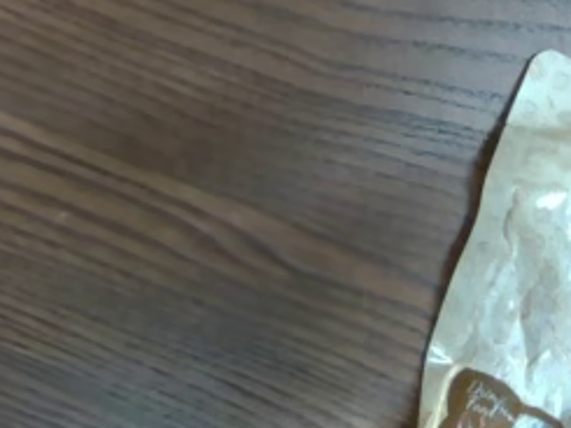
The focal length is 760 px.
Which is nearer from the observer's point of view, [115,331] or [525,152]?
[525,152]

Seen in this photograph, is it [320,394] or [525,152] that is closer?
[525,152]

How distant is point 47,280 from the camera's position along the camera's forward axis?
0.816ft

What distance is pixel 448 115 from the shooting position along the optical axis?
22.9 cm

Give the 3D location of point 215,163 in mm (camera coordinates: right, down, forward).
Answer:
(-21, -16, 238)

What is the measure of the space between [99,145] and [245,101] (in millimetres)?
48

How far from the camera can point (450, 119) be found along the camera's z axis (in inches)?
9.03

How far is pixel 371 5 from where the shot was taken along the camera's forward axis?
0.744 feet

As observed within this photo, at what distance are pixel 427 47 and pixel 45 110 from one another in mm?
120

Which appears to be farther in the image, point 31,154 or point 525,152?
point 31,154

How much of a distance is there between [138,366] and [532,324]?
123 mm

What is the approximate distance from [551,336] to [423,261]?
4.5cm

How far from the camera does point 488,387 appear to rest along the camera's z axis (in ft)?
0.744

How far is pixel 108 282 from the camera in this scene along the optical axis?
24.7cm

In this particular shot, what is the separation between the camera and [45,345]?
252 mm

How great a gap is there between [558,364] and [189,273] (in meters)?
0.115

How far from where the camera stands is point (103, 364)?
25.1cm

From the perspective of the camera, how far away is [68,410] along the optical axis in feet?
0.835

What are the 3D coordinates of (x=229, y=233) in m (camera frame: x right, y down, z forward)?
(-0.017, 0.006, 0.241)

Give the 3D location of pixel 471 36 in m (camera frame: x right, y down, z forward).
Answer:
(0.057, -0.055, 0.225)
